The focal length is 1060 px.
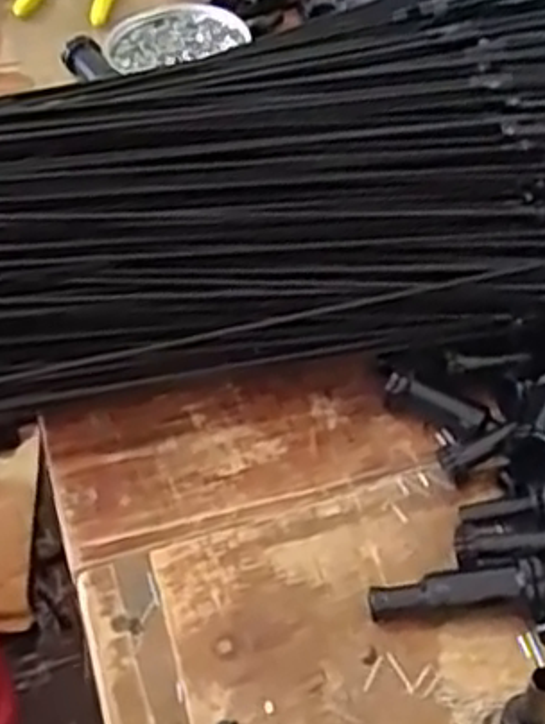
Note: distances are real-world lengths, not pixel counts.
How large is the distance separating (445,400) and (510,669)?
11.8 cm

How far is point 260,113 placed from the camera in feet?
1.543

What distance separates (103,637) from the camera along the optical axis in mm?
418

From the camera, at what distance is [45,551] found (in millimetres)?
1293

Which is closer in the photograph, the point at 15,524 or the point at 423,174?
the point at 423,174

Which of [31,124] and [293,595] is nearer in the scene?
[293,595]

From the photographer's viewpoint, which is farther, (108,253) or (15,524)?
(15,524)

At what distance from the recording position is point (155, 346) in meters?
0.467

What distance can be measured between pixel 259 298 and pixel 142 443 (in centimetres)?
8.2

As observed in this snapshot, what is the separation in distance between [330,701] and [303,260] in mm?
177

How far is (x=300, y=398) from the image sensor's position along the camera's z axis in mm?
490

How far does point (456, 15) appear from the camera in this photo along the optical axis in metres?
0.503

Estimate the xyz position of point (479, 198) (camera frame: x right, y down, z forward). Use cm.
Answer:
(9.3, -7.3, 46.3)

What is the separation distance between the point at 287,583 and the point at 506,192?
0.634 feet

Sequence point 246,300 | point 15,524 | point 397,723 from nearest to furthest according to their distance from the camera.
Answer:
point 397,723
point 246,300
point 15,524

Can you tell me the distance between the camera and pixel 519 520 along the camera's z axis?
0.435 metres

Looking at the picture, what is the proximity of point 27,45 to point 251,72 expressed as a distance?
0.843 feet

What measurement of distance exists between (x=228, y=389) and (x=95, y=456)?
0.216ft

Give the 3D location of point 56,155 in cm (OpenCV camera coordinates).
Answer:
(-9.5, -9.2, 46.8)

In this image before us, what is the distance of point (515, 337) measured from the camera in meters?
0.479

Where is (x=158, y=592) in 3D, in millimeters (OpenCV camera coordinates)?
(-44, 89, 432)

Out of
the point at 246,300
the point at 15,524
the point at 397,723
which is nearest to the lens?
the point at 397,723

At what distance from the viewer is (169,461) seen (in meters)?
0.470
